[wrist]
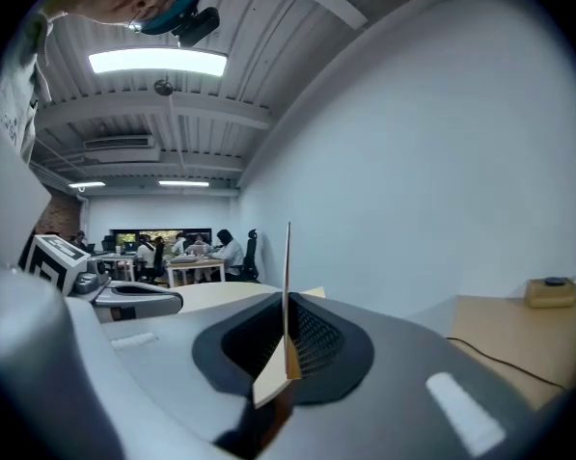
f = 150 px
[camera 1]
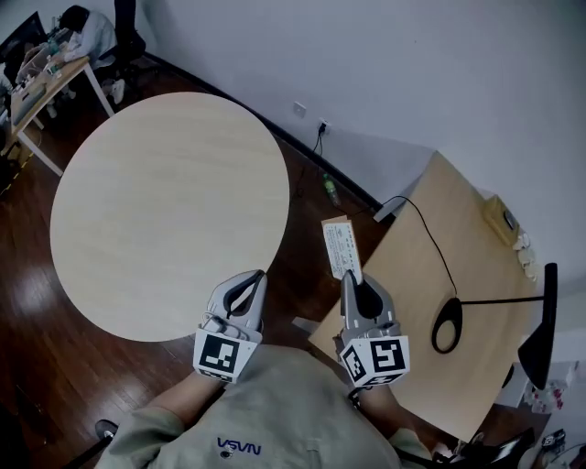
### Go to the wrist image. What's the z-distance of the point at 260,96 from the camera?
around 155 cm

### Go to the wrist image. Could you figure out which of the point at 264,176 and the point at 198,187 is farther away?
the point at 198,187

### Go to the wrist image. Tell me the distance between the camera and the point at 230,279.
around 222 cm

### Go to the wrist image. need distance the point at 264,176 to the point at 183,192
around 293 cm

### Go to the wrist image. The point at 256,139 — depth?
around 242 cm

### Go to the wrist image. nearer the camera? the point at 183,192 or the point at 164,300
the point at 164,300

